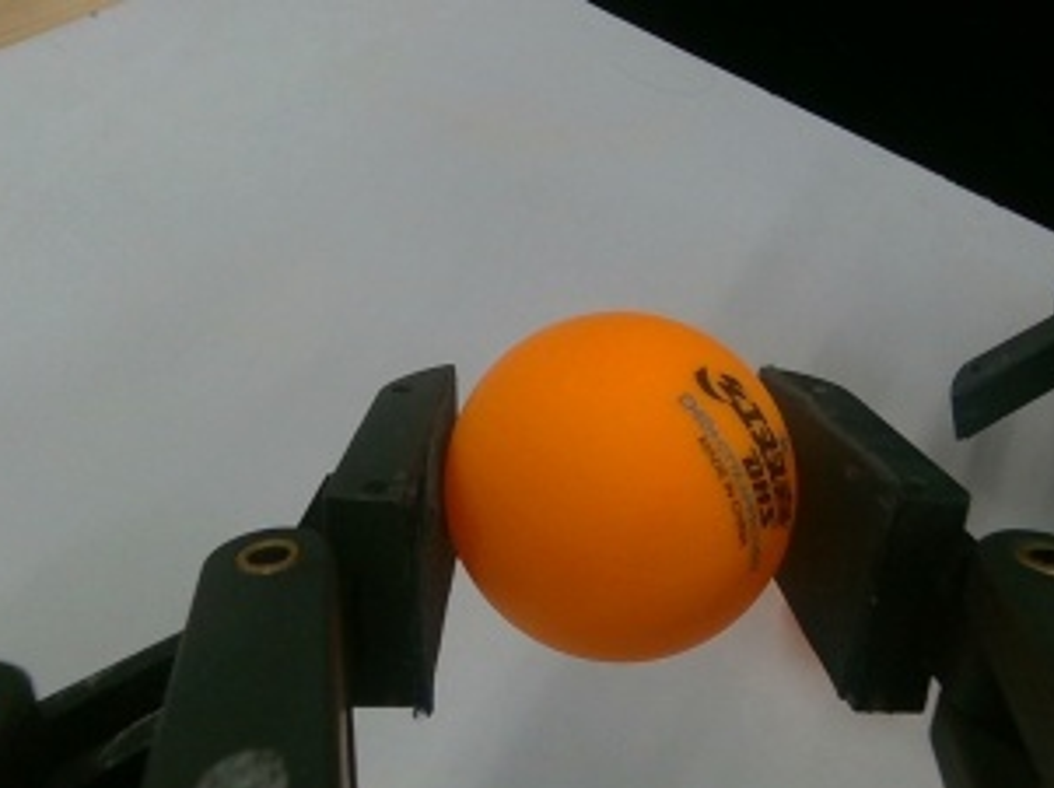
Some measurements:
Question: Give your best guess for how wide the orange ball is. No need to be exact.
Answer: 4 cm.

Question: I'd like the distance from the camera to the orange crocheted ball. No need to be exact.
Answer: Orange crocheted ball not visible.

